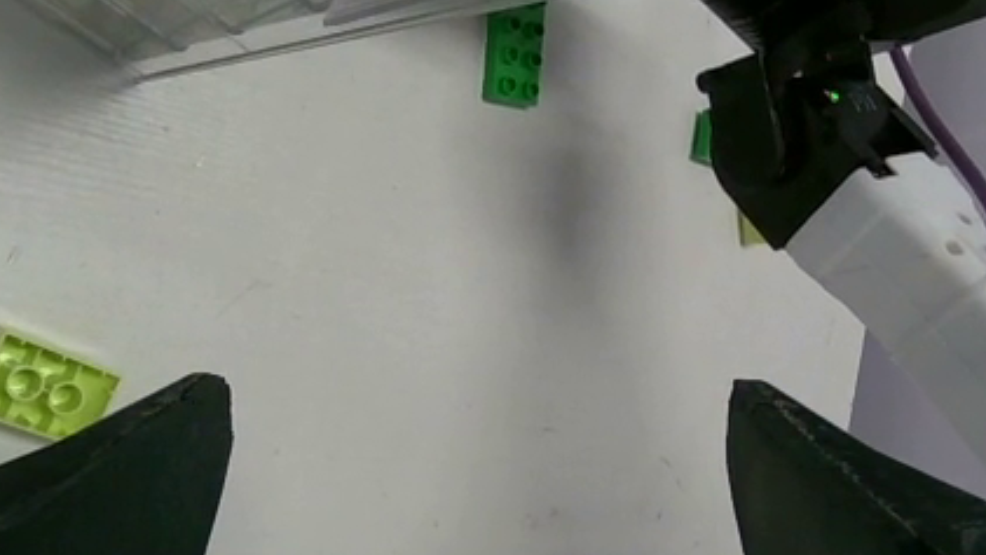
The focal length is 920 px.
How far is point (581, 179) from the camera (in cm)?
53.9
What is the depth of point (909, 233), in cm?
35.8
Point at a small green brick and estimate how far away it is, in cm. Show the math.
Position in the image: (22, 385)
Endpoints: (20, 429), (54, 347)
Size in pixels = √((54 − 20)² + (429 − 347)²) = 89 px
True size ≈ 3.3 cm
Distance = focal length × true size / size in pixels = 920 × 3.3 / 89 = 34.1 cm
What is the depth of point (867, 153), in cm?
36.6
